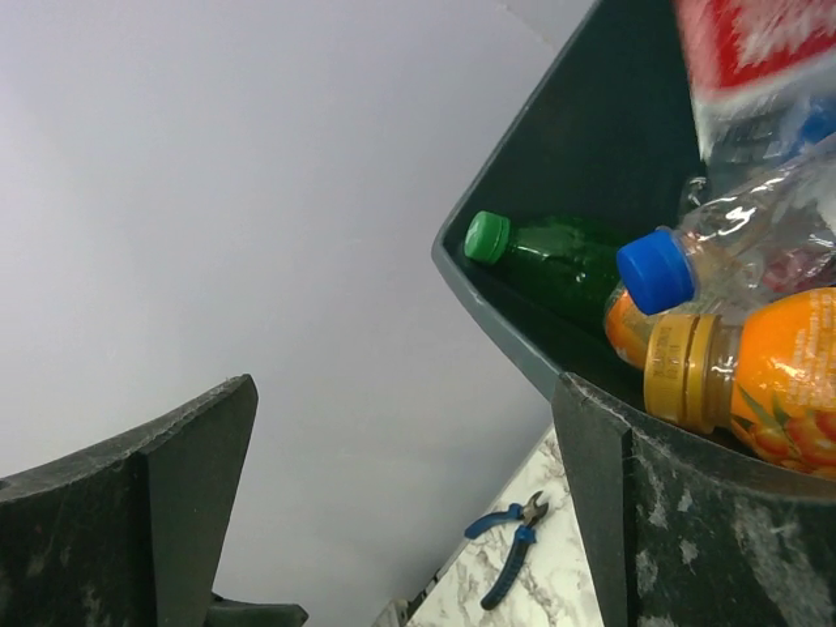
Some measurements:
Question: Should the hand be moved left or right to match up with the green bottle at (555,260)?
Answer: Right

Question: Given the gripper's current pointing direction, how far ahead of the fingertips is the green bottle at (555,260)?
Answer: 13.0 cm

